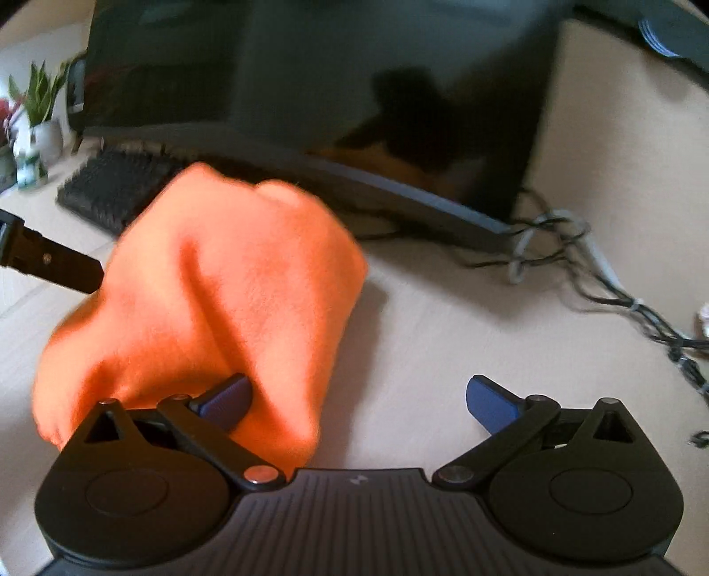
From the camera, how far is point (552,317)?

29.5 cm

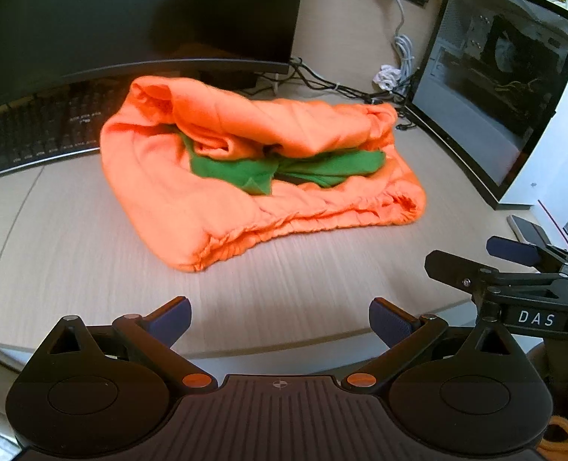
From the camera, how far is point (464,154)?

48.1 cm

